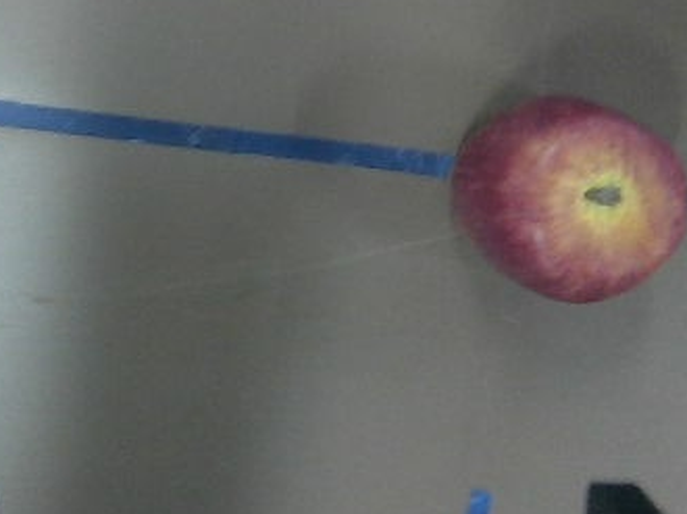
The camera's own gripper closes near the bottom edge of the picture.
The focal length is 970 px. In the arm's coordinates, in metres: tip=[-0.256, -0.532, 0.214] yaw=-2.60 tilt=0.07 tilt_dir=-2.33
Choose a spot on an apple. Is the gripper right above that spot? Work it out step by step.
Apple: pixel (571, 196)
Where the gripper would land: (206, 251)
Gap right in the picture ≈ 0.122 m
Gap up in the picture ≈ 0.027 m
Picture right, in the arm's axes = (cos(yaw), sin(yaw)) = (cos(-2.60), sin(-2.60)) = (-0.857, -0.516)
Picture up, in the arm's axes = (-sin(yaw), cos(yaw)) = (0.516, -0.857)
Move = gap right * picture right + gap up * picture up = 0.122 * (-0.857, -0.516) + 0.027 * (0.516, -0.857) = (-0.091, -0.086) m
Target = tip + move = (-0.256, -0.532) + (-0.091, -0.086) = (-0.347, -0.618) m
Length of the move = sqrt((-0.091)^2 + (-0.086)^2) = 0.125 m
Lined up (within 0.02 m)? 0.125 >= 0.02, so no
